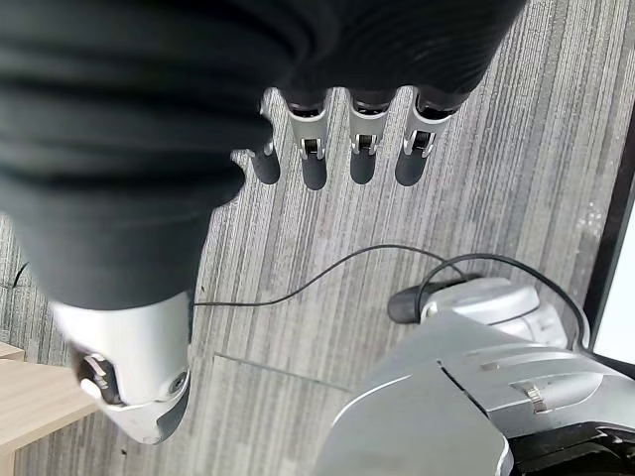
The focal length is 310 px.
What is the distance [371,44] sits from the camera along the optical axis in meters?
0.066

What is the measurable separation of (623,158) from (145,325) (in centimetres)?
76.5

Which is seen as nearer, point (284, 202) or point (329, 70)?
point (329, 70)

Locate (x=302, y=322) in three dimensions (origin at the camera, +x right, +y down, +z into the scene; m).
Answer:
(0.001, 0.141, 0.633)

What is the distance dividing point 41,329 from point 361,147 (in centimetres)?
95.8

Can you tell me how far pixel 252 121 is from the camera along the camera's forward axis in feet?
0.212

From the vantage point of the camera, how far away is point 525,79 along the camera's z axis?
548 millimetres

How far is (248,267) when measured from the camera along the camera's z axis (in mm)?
653

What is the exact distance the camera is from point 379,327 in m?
0.600

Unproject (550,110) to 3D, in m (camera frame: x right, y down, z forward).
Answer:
(0.435, -0.250, 0.541)

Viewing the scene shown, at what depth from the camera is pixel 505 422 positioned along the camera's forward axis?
0.388ft

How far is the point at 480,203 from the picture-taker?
22.29 inches

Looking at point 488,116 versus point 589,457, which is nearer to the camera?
point 589,457

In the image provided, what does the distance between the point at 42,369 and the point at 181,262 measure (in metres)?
0.880

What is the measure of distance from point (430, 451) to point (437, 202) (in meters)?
0.534

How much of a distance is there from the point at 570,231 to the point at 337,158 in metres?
0.429

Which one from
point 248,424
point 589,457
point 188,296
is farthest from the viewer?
point 248,424

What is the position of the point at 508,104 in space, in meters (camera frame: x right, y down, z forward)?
(0.369, -0.265, 0.554)

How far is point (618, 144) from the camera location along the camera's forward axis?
523mm

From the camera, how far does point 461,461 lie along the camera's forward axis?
100 mm

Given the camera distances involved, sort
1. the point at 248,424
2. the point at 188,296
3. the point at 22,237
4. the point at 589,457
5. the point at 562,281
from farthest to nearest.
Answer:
the point at 248,424
the point at 562,281
the point at 589,457
the point at 188,296
the point at 22,237

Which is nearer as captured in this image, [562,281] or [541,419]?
[541,419]

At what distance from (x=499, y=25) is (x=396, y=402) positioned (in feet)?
0.461
